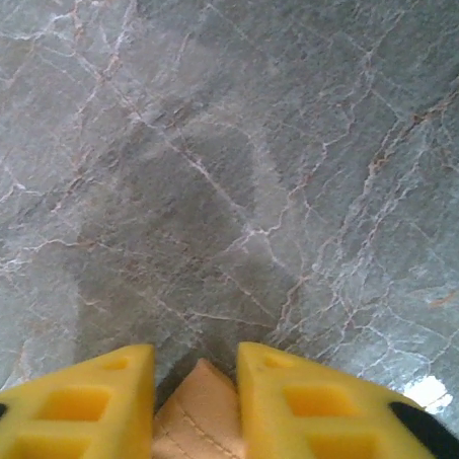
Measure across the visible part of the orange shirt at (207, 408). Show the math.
True size ≈ 1.8 cm
Endpoints: (160, 408), (238, 408)
Size in the image = 238 - 160 = 78 px
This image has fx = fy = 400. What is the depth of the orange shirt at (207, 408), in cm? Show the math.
Depth = focal length · true size / size in the image = 400 · 1.8 / 78 = 9.2 cm
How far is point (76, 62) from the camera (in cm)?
8.8
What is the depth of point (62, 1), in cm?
8.7
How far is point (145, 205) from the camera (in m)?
0.091
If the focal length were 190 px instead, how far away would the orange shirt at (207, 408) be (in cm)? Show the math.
Depth = focal length · true size / size in the image = 190 · 1.8 / 78 = 4.4 cm
